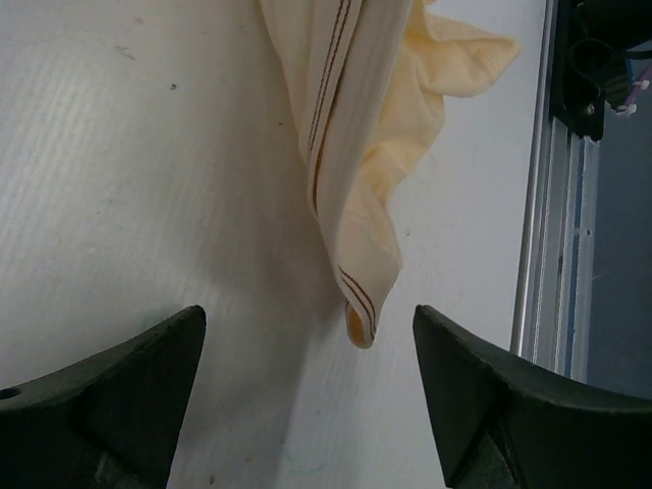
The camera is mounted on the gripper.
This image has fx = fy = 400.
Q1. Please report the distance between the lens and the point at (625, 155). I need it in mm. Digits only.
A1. 383

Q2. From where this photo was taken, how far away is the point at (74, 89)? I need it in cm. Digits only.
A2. 14.1

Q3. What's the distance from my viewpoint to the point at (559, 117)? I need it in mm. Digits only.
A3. 329

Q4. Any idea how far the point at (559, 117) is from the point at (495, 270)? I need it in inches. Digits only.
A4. 6.3

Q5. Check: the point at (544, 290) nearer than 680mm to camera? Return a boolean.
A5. True

